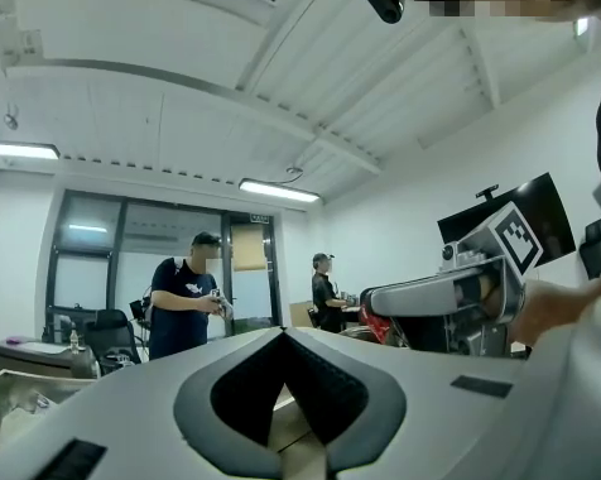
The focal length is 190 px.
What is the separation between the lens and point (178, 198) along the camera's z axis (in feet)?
8.579

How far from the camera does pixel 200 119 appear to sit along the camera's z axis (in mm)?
1655

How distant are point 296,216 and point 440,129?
301.1 cm

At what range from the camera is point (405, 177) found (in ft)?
8.724

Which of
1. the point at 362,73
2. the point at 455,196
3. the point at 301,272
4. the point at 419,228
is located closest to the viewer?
the point at 362,73

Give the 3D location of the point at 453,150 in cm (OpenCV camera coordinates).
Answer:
(213.0, -120.1, 209.7)

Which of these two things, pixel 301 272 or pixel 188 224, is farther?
pixel 301 272

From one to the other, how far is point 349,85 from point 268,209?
252.8 cm

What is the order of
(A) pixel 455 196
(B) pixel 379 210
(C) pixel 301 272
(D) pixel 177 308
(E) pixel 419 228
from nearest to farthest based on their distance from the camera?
1. (D) pixel 177 308
2. (A) pixel 455 196
3. (E) pixel 419 228
4. (B) pixel 379 210
5. (C) pixel 301 272

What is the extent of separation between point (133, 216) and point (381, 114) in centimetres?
369.1

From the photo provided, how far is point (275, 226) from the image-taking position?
3.827 m

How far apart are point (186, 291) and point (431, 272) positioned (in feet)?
9.367

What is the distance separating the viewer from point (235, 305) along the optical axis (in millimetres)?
2981

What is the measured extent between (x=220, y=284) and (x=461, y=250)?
124.57 inches

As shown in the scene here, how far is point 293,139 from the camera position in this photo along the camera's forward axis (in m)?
2.244

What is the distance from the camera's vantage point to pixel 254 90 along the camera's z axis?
59.48 inches

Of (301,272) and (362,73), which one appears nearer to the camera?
(362,73)

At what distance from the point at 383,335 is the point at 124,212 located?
3.341 metres

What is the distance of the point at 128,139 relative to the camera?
157.7cm

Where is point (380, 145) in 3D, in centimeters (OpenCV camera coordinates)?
(121.9, -140.3, 258.1)

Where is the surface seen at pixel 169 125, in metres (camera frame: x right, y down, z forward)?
(-1.418, -1.256, 1.616)

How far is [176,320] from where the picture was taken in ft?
3.306

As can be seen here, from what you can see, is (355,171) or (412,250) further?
(355,171)
